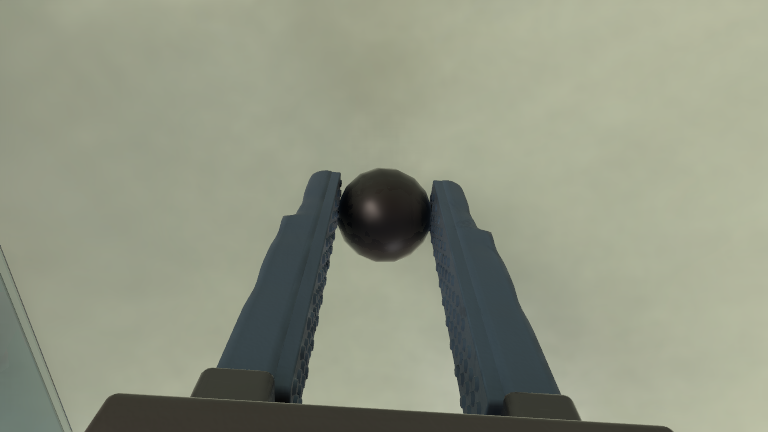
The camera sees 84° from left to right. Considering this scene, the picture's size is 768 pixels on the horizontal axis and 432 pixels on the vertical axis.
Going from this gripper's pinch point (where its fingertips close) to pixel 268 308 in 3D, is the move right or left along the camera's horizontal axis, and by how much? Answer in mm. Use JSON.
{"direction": "left", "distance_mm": 25}

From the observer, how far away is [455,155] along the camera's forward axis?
0.22 metres

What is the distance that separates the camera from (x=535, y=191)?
8.90 inches

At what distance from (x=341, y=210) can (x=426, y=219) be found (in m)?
0.03

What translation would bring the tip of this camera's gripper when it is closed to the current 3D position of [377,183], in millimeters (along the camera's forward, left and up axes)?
(-19, 3, 3)

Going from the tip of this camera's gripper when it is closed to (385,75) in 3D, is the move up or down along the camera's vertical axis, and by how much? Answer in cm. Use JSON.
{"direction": "up", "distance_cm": 5.6}

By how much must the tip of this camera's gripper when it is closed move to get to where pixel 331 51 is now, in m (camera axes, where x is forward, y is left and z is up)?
(0.025, 0.024, 0.066)

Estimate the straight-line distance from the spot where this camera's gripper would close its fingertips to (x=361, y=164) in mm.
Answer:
55

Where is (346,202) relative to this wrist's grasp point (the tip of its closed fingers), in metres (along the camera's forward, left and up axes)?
(-0.016, 0.014, -0.003)

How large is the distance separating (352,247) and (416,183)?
0.108 ft

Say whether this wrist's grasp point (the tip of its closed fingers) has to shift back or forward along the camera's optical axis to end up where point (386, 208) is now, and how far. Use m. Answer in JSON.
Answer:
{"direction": "back", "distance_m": 0.023}

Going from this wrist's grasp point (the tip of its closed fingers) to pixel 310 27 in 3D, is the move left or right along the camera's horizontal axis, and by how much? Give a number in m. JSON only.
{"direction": "left", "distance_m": 0.033}

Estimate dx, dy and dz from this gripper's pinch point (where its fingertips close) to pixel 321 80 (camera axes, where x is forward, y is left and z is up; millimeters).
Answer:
(31, 29, 54)

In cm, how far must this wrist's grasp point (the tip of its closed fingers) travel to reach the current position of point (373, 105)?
5.8

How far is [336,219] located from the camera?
0.518 feet

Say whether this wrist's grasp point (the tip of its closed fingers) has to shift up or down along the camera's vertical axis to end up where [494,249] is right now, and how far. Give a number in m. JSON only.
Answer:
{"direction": "down", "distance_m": 0.018}

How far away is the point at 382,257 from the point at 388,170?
0.103 ft

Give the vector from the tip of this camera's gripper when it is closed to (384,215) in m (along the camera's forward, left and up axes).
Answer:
(-0.023, 0.000, -0.008)

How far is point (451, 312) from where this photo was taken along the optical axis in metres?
0.11

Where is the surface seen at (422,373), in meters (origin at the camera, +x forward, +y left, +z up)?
(0.289, -0.026, -0.105)
